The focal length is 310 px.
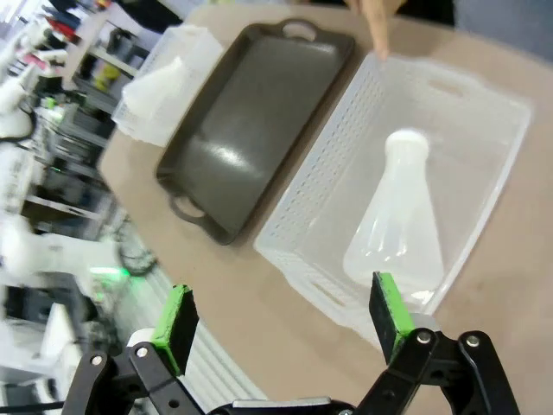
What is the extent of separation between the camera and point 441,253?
327 mm

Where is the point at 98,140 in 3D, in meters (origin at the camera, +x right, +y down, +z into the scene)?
(-1.401, -0.577, 2.142)

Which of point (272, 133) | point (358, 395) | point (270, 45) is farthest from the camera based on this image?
point (270, 45)

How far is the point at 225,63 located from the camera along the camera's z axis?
0.592 m

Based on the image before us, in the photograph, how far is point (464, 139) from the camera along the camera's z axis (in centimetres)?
33.4

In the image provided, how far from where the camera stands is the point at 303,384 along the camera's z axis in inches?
15.08

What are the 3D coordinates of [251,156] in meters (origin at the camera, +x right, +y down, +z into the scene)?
(-0.043, -0.095, 0.514)

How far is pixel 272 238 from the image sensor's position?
38.7 centimetres

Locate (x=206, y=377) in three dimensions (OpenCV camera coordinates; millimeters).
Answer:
(-164, 378, 649)

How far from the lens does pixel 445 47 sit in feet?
1.197

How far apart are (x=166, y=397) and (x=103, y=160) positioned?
953 mm

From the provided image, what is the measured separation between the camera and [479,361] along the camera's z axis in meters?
0.075

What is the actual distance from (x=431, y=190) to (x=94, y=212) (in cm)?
280.4

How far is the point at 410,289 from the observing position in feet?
0.921

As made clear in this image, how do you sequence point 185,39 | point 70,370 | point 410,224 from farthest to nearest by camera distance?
point 70,370, point 185,39, point 410,224

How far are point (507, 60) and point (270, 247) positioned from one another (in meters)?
0.419

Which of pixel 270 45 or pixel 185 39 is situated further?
pixel 185 39

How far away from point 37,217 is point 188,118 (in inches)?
99.46

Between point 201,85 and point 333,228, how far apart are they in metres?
0.468

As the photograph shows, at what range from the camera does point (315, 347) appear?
0.387 meters

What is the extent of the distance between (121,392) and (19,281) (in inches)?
153.95

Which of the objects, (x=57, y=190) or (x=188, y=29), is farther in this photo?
(x=57, y=190)

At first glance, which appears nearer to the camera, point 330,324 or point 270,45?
point 330,324
